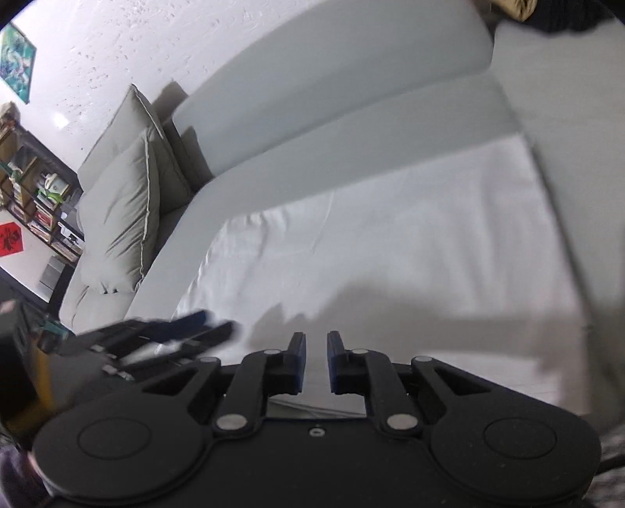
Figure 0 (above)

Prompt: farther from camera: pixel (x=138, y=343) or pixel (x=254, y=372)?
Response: pixel (x=138, y=343)

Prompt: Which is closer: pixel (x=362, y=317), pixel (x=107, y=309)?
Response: pixel (x=362, y=317)

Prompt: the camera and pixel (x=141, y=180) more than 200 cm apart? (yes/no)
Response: No

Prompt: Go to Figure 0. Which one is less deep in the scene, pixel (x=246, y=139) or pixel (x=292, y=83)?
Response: pixel (x=292, y=83)

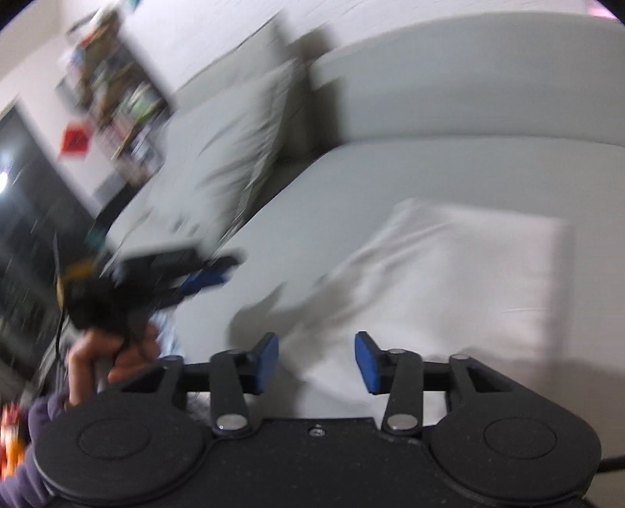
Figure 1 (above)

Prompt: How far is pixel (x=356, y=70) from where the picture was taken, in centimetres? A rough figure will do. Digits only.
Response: 56

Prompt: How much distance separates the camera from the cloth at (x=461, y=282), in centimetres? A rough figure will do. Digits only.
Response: 27

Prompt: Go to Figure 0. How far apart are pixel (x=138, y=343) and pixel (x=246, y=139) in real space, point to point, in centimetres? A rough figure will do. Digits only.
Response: 61

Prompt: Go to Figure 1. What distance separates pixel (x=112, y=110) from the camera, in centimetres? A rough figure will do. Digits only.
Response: 154

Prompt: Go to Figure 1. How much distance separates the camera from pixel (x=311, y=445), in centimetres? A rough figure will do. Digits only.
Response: 5

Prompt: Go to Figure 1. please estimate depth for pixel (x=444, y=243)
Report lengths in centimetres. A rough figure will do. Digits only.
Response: 32

